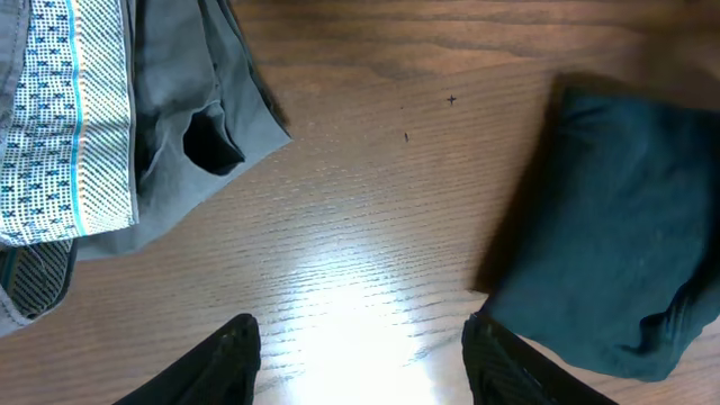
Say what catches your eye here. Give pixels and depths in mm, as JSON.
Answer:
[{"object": "grey garment", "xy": [185, 96], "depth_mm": 184}]

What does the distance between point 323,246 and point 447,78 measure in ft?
0.445

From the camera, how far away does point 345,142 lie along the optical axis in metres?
0.232

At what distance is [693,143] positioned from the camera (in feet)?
0.759

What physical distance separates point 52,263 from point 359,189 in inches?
6.36

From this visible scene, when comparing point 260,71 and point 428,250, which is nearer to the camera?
point 260,71

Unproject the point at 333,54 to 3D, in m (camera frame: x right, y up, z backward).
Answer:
(-0.018, 0.090, -0.222)

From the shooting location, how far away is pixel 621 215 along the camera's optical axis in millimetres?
230

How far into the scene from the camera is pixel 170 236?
0.740ft

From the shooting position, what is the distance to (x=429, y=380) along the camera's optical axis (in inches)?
10.66

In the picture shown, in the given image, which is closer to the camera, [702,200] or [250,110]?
[250,110]

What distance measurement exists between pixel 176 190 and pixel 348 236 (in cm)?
10.9

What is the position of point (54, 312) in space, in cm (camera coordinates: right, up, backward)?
(-19.1, -6.7, -22.4)

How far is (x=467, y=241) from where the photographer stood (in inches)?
10.08

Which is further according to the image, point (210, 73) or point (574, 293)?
point (574, 293)

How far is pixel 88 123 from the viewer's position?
0.533 feet

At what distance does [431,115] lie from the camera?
0.237m

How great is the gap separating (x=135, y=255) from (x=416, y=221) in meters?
0.180
